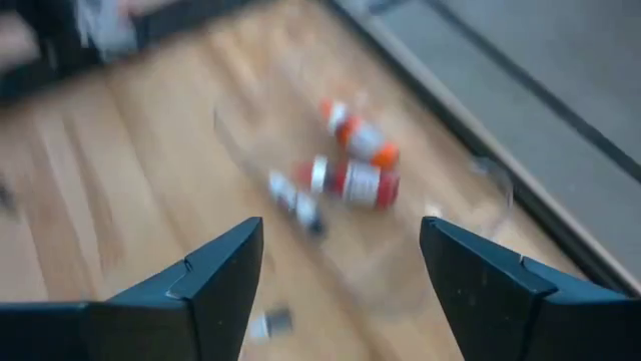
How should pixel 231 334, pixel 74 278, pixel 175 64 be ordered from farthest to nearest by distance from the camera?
pixel 175 64 → pixel 74 278 → pixel 231 334

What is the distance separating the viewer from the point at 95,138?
0.418 meters

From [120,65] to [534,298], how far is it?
559mm

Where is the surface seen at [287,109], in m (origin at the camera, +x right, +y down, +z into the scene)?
(-0.042, -0.094, 0.436)

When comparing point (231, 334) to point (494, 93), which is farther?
point (494, 93)

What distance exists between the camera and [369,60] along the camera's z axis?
0.475m

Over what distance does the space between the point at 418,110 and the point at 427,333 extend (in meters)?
0.272

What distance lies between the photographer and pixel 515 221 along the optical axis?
380 mm

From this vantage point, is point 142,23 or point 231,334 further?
point 142,23

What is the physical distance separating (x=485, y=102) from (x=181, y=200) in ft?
4.730

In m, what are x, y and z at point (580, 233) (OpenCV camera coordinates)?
(0.289, 0.059, 0.357)

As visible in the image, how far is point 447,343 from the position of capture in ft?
1.071

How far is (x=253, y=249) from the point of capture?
9.2 cm

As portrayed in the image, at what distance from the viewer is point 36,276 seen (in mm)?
347

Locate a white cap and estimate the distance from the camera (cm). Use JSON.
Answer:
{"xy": [319, 173], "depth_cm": 39.5}

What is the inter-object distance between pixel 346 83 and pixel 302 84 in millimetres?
60

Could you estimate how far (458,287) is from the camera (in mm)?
85

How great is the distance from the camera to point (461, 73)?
1.524 m
